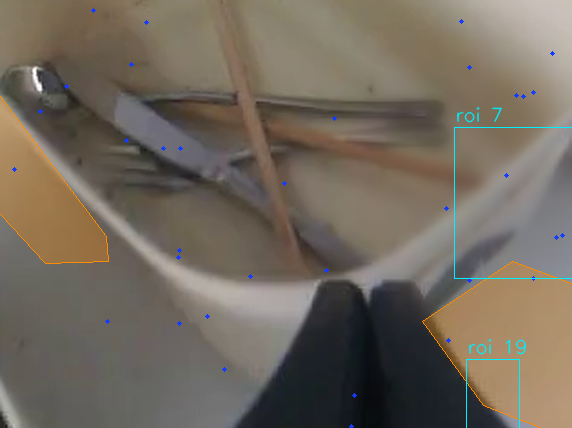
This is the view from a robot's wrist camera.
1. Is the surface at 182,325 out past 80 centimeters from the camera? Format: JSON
{"estimate": false}
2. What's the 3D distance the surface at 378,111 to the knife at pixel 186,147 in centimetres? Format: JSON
{"estimate_cm": 9.5}
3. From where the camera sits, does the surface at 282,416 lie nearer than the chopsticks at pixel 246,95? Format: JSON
{"estimate": true}
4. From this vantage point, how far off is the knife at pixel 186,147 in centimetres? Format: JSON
{"estimate_cm": 43.1}
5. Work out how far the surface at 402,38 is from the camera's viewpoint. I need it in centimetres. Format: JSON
{"estimate_cm": 42.3}
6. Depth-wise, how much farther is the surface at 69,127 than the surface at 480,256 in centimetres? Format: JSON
{"estimate_cm": 11.9}
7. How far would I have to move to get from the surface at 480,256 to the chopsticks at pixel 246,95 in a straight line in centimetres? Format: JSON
{"estimate_cm": 16.2}
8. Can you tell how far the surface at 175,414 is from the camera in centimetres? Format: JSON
{"estimate_cm": 38.3}
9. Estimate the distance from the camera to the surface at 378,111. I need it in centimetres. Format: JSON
{"estimate_cm": 43.7}
